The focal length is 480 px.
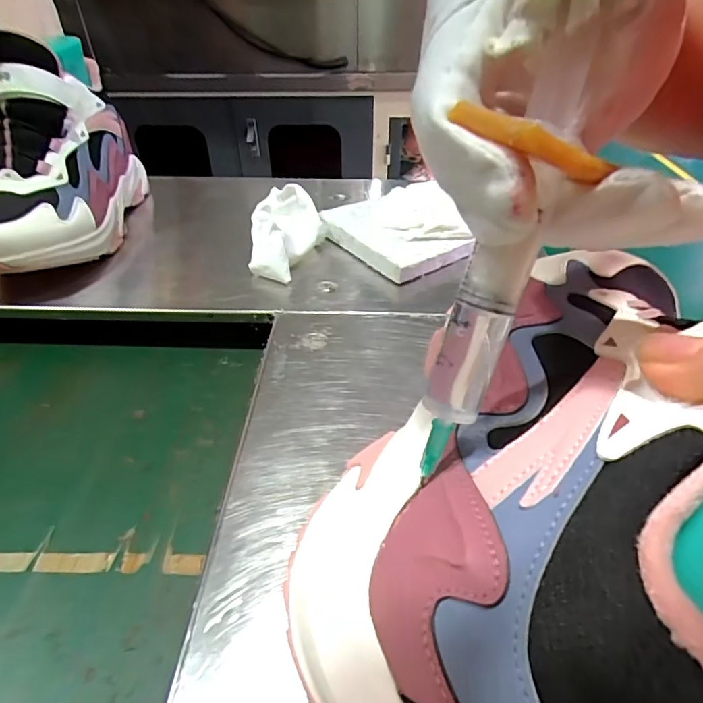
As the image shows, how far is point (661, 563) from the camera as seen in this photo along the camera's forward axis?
3.69 inches

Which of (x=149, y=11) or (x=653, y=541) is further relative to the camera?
(x=149, y=11)

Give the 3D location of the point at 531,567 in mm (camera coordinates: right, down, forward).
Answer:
(40, 48, 107)

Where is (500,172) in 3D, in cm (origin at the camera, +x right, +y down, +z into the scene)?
(3.2, -3.9, 10.5)

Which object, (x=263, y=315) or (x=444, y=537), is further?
(x=263, y=315)

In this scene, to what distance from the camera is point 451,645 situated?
111mm

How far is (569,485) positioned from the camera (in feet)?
0.376

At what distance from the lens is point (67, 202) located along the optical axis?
0.413 metres

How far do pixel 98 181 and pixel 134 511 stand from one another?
304mm

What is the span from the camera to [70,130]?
1.417ft

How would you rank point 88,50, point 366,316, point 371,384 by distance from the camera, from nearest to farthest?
1. point 371,384
2. point 366,316
3. point 88,50

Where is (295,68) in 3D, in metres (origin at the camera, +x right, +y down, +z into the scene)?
(-0.157, -0.788, 1.342)

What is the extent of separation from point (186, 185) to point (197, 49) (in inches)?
40.88

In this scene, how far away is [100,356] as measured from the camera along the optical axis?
0.399 metres

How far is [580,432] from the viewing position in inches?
4.95

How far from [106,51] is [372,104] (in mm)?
728

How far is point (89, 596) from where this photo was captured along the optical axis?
242mm

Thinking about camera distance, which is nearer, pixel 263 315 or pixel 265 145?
pixel 263 315

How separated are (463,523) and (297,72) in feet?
4.913

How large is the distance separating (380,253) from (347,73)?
1196mm

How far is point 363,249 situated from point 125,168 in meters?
0.275

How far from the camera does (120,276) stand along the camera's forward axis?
18.65 inches

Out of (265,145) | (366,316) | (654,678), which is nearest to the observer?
(654,678)
